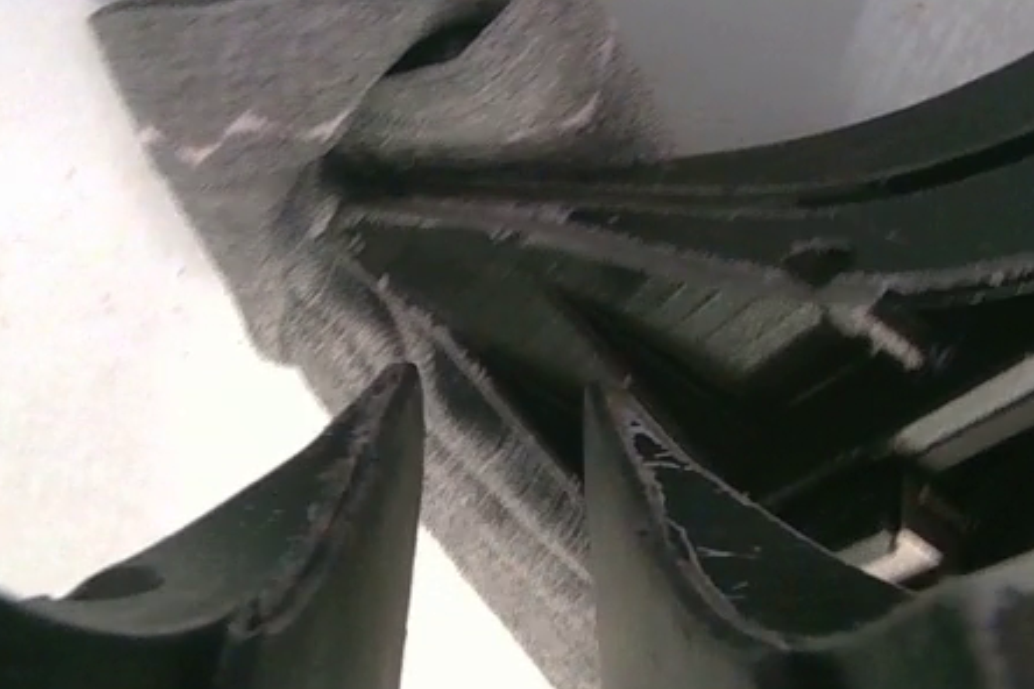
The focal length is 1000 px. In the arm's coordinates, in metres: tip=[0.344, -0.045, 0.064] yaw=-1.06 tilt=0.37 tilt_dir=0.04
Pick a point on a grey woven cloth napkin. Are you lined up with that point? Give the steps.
Grey woven cloth napkin: pixel (408, 43)
Spot straight below the gripper: (449, 230)
Gap right in the picture ~ -0.007 m
Gap up in the picture ~ 0.049 m
Picture right, in the arm's axes = (cos(yaw), sin(yaw)) = (cos(-1.06), sin(-1.06)) = (0.489, -0.872)
Picture up, in the arm's axes = (-sin(yaw), cos(yaw)) = (0.872, 0.489)
Move = gap right * picture right + gap up * picture up = -0.007 * (0.489, -0.872) + 0.049 * (0.872, 0.489) = (0.039, 0.030) m
Target = tip + move = (0.344, -0.045) + (0.039, 0.030) = (0.383, -0.015) m
Length of the move = sqrt(0.039**2 + 0.030**2) = 0.049 m
Lined up (within 0.02 m)? 0.049 >= 0.02, so no
